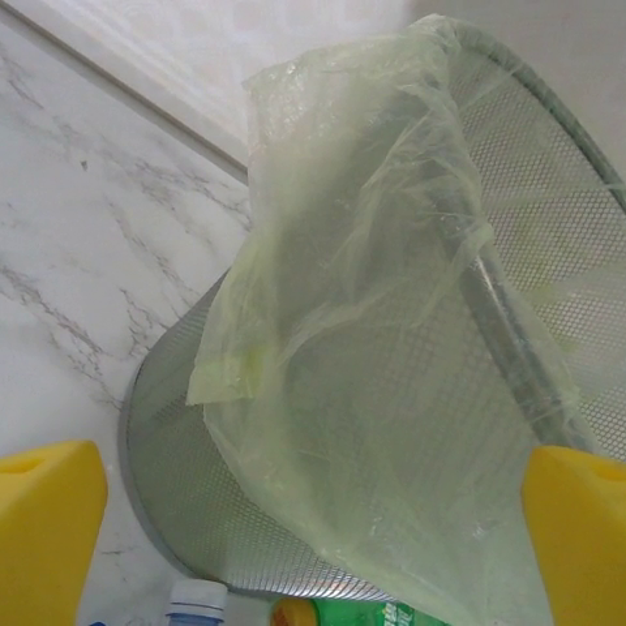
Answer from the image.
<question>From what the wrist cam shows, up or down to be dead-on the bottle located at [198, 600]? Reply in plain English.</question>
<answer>Down, in the image.</answer>
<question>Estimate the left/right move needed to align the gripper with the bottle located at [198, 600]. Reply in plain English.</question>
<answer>Should be 2.5 inches to the left.</answer>
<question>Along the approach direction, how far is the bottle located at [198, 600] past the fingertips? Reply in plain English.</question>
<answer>3.9 inches ahead.</answer>
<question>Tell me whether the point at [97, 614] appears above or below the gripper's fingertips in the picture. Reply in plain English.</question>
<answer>In the picture, the point at [97, 614] is below the gripper's fingertips.</answer>
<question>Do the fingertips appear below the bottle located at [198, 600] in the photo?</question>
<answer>No.</answer>
